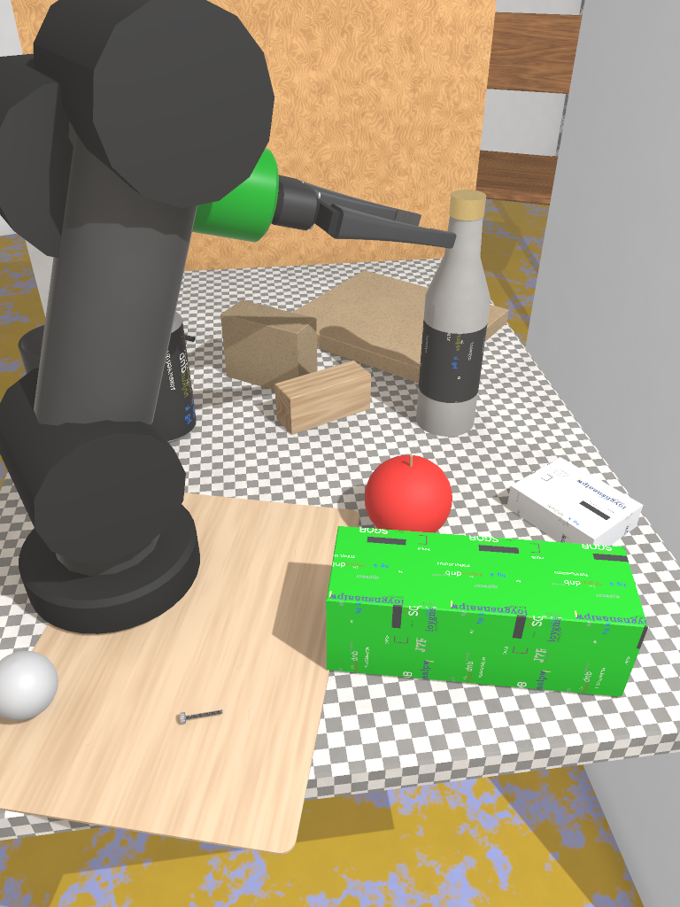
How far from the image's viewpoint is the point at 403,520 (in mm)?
573

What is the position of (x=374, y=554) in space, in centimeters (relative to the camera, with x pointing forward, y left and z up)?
(49.5, -2.3, -6.8)

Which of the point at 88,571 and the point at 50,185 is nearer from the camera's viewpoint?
the point at 50,185

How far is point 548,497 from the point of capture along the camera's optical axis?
617 mm

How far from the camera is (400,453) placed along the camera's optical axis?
71.1 centimetres

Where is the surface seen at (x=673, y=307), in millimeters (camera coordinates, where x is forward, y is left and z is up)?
(809, -370, 162)

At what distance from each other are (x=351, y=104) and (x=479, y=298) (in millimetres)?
468

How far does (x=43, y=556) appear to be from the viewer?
54.4cm

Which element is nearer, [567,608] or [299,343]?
[567,608]

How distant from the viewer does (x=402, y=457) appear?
0.597 metres

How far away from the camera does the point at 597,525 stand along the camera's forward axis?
0.588 meters

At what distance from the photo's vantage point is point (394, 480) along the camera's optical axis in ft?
1.892

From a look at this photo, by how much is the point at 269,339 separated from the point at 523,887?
0.826 m

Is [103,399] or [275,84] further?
[275,84]

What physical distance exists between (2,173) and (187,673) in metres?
0.331

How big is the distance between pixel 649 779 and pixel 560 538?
534mm

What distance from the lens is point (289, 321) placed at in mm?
767

